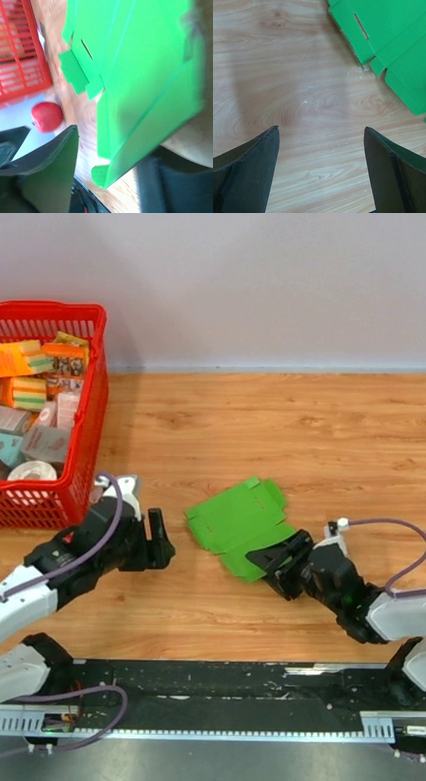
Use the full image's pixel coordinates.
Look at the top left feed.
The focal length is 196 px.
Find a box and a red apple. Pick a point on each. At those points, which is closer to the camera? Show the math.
Box: pixel (142, 68), depth ≈ 13.0 cm
Red apple: pixel (47, 116), depth ≈ 45.1 cm
Depths: 13.0 < 45.1
Closer to the camera: box
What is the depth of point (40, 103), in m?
0.47
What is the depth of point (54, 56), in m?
0.40
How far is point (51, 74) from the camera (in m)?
0.47
